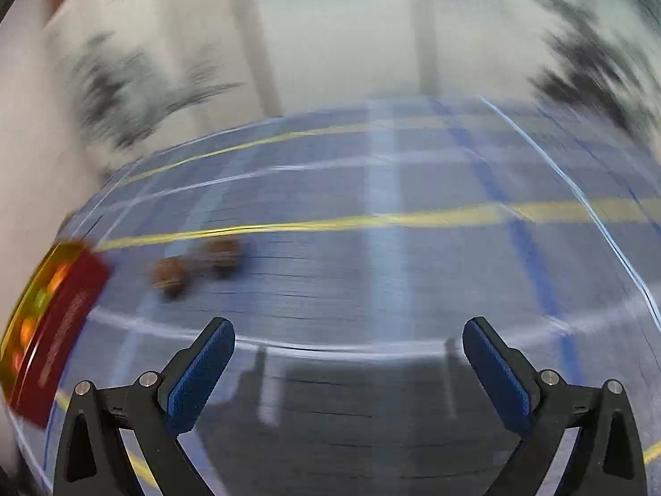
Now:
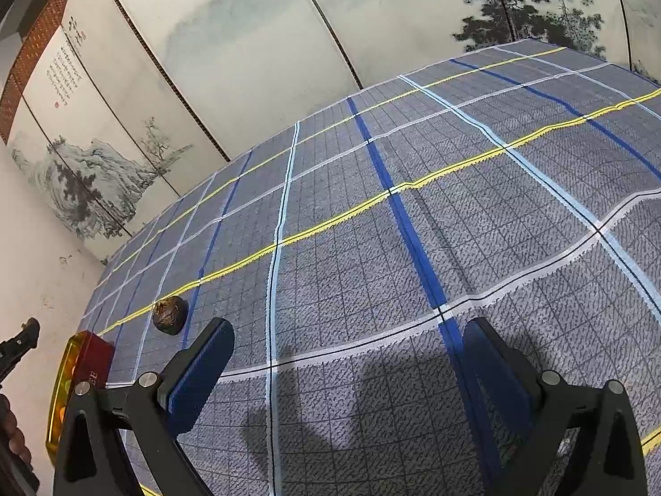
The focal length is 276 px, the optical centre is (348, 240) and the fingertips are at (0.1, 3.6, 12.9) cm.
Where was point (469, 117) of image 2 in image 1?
[555, 165]
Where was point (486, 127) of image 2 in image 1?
[571, 181]
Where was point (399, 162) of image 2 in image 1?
[495, 182]
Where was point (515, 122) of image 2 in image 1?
[592, 186]
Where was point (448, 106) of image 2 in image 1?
[534, 146]
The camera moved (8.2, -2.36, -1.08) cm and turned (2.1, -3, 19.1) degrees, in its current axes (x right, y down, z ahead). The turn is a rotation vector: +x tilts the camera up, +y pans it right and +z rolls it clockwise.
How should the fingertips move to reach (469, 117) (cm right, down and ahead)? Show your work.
Same point in image 1: (555, 165)
Lens distortion: too large to triangulate
Depth by eye ≈ 24.0 cm
Right of the camera ≈ 12.2 cm
Down from the camera ≈ -12.4 cm
From the fingertips = (right, down, depth) - fingertips = (12.2, -12.4, 24.0) - (0.1, 3.6, 12.9) = (12.1, -16.0, 11.1) cm
Would closing now pinch that exact spot? no
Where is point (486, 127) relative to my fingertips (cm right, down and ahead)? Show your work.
Same point in image 1: (571, 181)
Lens distortion: too large to triangulate
Depth by eye ≈ 21.6 cm
Right of the camera ≈ 12.7 cm
Down from the camera ≈ -10.4 cm
From the fingertips = (right, down, depth) - fingertips = (12.7, -10.4, 21.6) - (0.1, 3.6, 12.9) = (12.6, -14.0, 8.7) cm
Would closing now pinch that exact spot? no
